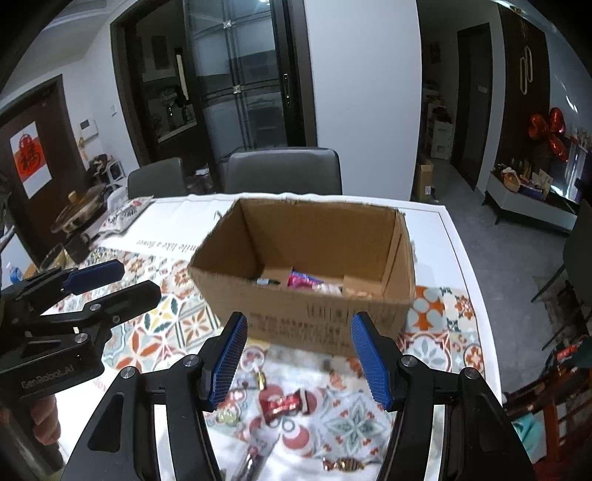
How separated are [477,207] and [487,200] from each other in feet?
0.516

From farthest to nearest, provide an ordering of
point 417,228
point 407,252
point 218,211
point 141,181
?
point 141,181, point 218,211, point 417,228, point 407,252

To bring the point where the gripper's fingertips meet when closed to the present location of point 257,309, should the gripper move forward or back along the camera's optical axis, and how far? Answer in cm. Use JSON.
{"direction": "forward", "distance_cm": 10.4}

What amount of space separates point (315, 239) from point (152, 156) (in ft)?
6.690

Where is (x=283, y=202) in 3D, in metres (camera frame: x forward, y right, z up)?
(0.305, -0.022, 0.071)

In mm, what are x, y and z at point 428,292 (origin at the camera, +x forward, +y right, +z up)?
(343, 220, -65)

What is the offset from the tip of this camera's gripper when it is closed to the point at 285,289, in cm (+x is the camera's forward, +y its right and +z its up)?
(6.5, -1.3, 0.7)

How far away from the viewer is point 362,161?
1.227 meters

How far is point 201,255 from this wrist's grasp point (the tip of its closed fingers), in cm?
16.9

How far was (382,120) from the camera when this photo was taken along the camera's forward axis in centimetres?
102.4

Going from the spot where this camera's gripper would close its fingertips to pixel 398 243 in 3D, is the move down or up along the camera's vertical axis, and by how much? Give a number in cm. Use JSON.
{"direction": "up", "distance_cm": 5.1}

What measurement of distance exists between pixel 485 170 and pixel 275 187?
7.844 feet

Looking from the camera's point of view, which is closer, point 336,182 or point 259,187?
point 336,182

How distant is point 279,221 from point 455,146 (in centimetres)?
335.0

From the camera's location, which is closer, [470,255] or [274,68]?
[274,68]

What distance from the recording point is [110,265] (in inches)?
5.45

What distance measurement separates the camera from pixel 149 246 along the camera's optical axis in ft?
1.718

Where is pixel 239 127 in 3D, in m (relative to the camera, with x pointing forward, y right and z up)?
(1.332, -0.405, 0.864)

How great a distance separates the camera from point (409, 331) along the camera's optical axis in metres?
0.299

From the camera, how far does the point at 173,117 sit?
2255 millimetres

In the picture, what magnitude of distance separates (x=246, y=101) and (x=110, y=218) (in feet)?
3.581

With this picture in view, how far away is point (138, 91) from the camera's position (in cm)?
118.2

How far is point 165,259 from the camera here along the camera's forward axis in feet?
1.563

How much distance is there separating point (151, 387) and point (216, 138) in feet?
5.629

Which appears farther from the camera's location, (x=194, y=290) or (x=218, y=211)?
(x=218, y=211)

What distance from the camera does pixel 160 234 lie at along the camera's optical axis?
1.841 ft

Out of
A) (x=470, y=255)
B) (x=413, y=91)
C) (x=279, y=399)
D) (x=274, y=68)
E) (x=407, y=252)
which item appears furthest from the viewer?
(x=470, y=255)
